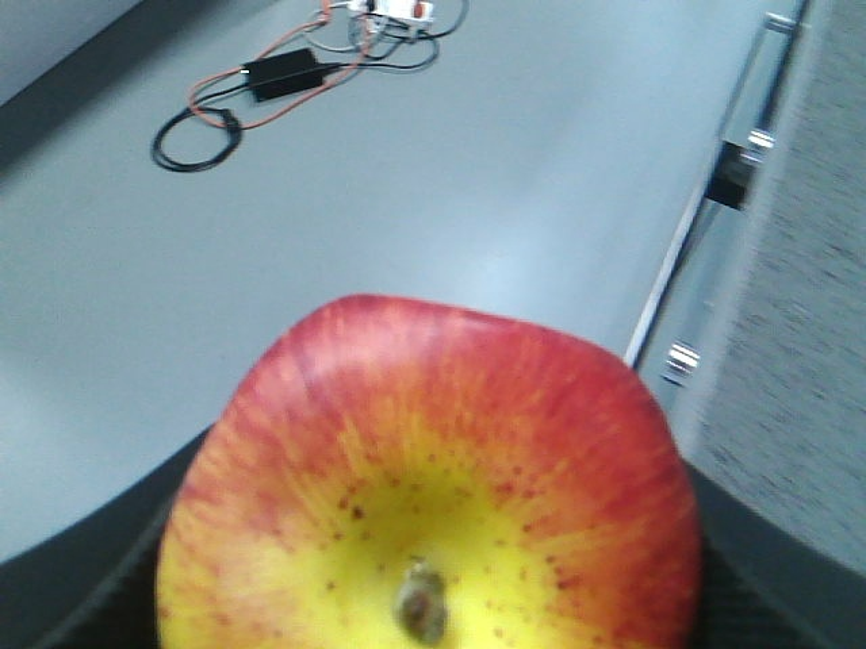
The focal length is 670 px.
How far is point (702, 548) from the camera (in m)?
0.081
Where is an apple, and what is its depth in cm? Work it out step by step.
Pixel: (425, 473)
Edge pixels: (188, 472), (685, 472)
Span in the image = 685 − 188 = 497 px
Real span ≈ 6.1 cm
Distance from the camera = focal length × real span ÷ span in the image = 670 × 6.1 ÷ 497 = 8.2 cm
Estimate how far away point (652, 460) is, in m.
0.082
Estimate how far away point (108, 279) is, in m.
1.320
